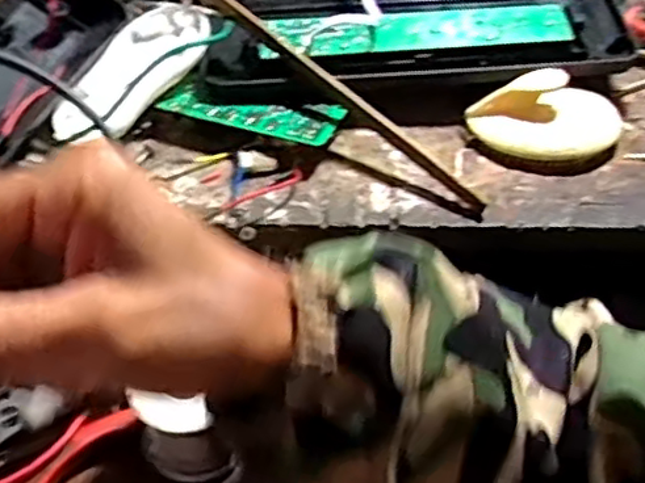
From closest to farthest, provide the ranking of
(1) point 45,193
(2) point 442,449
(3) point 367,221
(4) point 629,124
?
(1) point 45,193, (2) point 442,449, (3) point 367,221, (4) point 629,124

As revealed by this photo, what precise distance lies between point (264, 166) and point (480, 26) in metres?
0.182

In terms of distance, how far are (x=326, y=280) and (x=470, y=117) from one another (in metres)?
0.263

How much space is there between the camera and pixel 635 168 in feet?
1.633

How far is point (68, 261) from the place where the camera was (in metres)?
0.237

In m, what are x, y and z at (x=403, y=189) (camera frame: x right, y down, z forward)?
(0.049, -0.031, 0.477)

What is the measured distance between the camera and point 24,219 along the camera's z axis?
0.232 m

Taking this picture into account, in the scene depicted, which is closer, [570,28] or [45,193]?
[45,193]

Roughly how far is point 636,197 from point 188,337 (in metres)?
0.337

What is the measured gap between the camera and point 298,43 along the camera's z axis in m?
0.533

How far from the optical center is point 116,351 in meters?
0.226

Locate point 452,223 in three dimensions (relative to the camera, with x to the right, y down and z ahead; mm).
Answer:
(76, -10, 462)

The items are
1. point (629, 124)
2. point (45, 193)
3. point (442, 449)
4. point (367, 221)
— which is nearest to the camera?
point (45, 193)

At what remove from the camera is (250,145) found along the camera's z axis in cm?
49.4

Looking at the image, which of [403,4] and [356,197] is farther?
[403,4]

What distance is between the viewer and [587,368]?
36.8 cm

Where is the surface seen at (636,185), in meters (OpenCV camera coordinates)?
(0.192, -0.034, 0.486)

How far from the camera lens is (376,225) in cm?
46.0

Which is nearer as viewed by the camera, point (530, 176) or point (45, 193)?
point (45, 193)

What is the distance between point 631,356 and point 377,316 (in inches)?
5.93

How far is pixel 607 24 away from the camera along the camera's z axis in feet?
1.796

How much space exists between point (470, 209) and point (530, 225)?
3.5 centimetres

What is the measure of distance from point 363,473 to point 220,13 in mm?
344
